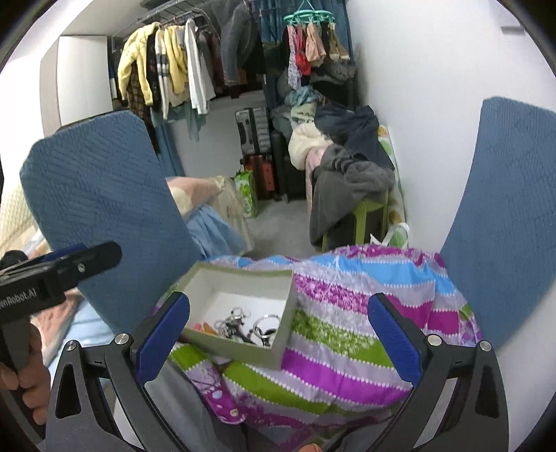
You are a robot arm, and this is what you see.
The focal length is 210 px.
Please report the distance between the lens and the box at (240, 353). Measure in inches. 12.7in
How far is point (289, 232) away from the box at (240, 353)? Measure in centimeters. 115.9cm
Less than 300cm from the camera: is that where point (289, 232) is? yes
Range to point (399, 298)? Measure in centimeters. 43.0cm
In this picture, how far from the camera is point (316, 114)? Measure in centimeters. 110.5cm
